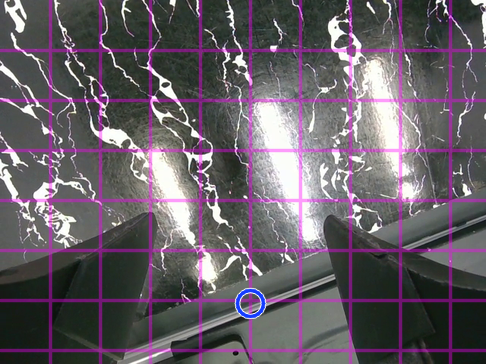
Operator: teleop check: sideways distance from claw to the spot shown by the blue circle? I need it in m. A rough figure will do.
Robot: My estimate is 0.01 metres right.
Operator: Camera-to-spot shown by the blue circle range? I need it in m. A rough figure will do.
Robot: 0.31 metres from the camera.
